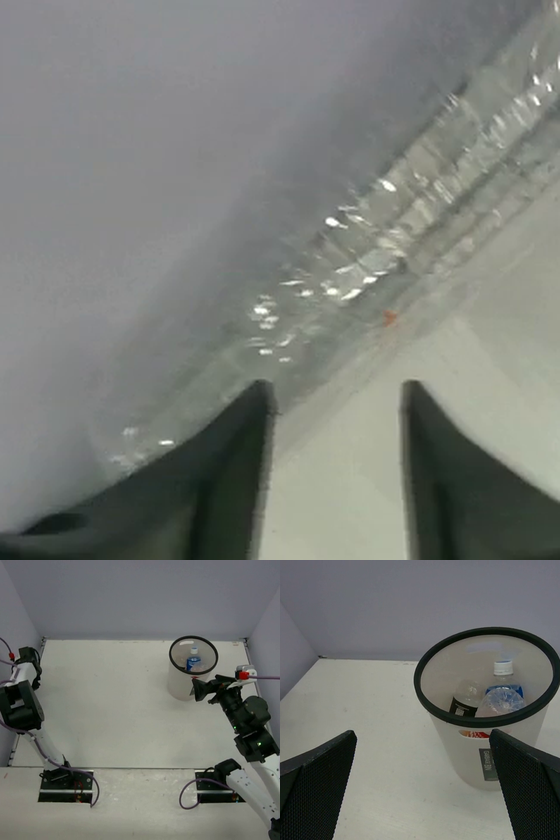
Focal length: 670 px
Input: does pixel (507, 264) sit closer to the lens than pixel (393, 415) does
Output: Yes.
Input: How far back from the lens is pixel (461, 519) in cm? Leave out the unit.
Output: 7.6
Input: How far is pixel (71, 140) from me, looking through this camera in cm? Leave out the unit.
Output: 24.3
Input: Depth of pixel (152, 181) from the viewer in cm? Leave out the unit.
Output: 23.8
